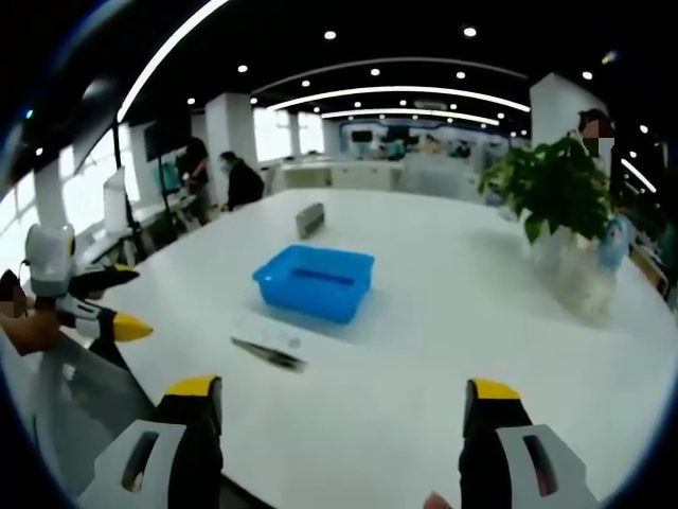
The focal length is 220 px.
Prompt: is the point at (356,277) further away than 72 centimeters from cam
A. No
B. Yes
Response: A

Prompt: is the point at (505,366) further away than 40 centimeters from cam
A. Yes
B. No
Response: B

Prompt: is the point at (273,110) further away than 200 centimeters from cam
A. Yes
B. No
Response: A

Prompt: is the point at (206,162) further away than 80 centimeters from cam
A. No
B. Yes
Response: B

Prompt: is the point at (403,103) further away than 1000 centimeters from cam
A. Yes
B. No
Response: B

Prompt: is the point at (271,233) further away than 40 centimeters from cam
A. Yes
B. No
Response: A

